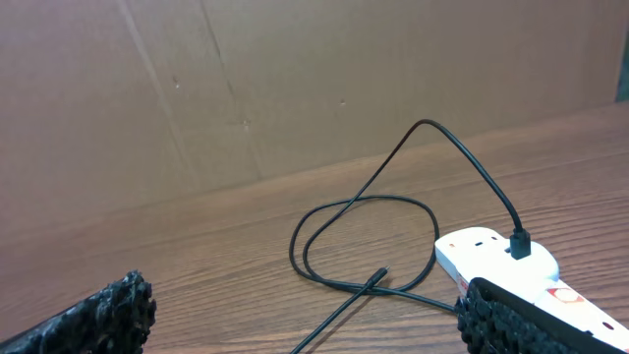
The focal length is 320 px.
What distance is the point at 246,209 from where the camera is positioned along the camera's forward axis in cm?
55.6

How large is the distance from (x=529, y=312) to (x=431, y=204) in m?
0.382

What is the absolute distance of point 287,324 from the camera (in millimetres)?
316

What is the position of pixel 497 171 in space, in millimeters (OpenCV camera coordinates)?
(271, -6, 461)

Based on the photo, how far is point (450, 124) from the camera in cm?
59.3

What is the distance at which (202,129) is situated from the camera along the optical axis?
62.5cm

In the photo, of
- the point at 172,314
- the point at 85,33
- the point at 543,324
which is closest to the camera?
the point at 543,324

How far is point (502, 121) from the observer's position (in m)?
0.585

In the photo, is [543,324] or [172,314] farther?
[172,314]

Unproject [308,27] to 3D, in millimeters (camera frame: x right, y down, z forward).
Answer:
(-6, -252, 539)

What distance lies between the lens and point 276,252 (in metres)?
0.425

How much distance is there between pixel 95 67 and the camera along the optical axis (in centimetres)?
58.7

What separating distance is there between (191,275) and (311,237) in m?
0.169

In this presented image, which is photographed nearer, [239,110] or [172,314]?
[172,314]

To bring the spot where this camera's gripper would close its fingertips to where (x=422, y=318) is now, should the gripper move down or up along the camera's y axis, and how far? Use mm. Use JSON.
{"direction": "down", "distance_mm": 92}

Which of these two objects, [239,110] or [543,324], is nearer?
[543,324]

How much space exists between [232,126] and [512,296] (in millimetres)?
590

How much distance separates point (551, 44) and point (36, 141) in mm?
991

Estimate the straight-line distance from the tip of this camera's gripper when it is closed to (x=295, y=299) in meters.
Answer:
0.268

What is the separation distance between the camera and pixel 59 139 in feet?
2.132

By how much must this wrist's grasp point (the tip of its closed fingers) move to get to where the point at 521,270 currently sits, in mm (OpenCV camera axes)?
(155, 36, 139)

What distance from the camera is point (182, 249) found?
49.6 cm

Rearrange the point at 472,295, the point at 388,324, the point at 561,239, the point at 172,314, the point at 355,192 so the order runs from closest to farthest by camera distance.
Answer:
1. the point at 472,295
2. the point at 388,324
3. the point at 561,239
4. the point at 172,314
5. the point at 355,192

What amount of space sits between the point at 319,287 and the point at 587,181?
354 mm

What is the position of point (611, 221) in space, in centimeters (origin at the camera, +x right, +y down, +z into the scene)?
(31.0, 4.8, 32.6)

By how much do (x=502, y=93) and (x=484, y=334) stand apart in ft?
1.949

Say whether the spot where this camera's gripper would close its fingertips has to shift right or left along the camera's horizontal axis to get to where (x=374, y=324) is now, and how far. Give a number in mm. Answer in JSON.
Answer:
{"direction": "right", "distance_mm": 58}
